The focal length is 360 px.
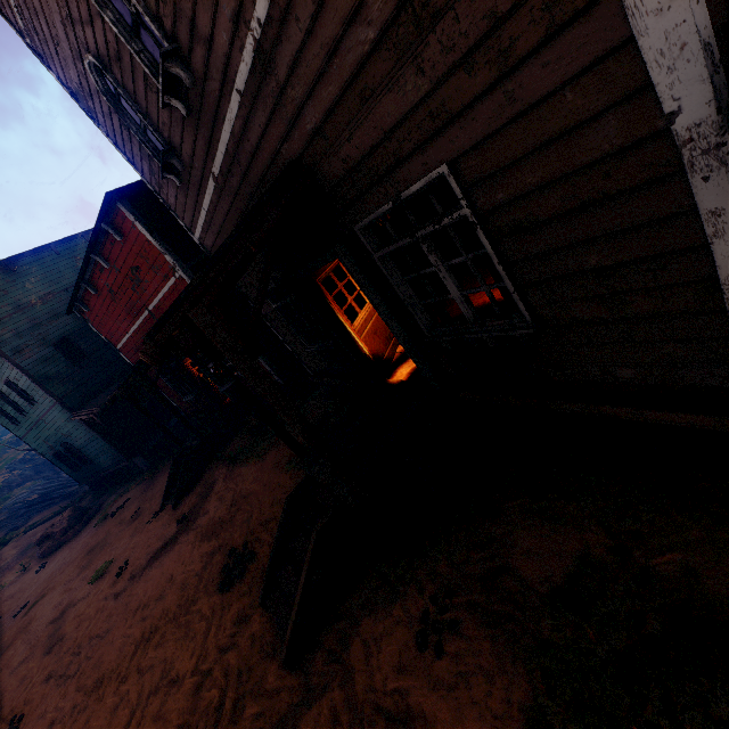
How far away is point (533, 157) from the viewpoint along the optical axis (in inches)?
86.7

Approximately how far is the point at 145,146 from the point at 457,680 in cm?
824

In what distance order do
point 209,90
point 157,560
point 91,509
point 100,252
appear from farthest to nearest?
point 91,509 → point 100,252 → point 157,560 → point 209,90

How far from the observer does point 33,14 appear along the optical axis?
5508mm

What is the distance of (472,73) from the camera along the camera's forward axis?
82.9 inches

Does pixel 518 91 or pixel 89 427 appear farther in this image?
pixel 89 427

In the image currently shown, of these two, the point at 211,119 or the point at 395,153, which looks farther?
the point at 211,119

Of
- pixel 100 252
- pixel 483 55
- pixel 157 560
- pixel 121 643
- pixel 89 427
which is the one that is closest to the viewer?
pixel 483 55

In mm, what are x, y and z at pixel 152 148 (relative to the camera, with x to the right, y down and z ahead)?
(-3536, -3592, 6066)

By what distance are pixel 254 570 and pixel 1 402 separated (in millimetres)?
20789

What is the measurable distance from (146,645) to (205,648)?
6.37 feet

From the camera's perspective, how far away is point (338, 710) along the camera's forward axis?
3.52m

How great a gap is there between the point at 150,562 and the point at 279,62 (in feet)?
34.6

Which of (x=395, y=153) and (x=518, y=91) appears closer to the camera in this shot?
(x=518, y=91)

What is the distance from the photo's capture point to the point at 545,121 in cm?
203

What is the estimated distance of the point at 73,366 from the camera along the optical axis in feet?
56.3

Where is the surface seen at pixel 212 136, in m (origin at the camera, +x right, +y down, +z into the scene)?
(-1.88, -2.82, 4.51)

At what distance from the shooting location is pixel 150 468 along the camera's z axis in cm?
1694

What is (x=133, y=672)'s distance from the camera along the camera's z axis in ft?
19.6

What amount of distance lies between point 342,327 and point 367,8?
13.4ft

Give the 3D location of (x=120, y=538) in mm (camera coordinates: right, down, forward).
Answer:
(-7997, 5685, 11930)

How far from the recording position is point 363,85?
8.65 feet

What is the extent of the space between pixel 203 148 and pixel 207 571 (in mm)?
7251
